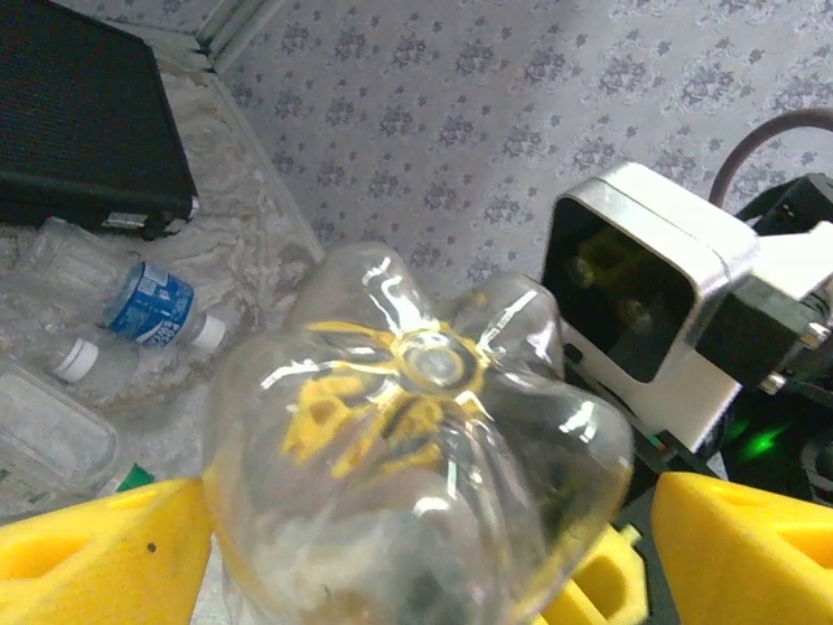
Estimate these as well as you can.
Query: Within the frame, could more equal-width items be lined up side by side to the right of the bottle at 102,283 than to its left?
Result: Yes
Query: To bring the bottle at 102,283 to the middle of the view, should the image content be dragged left or right?
Result: Right
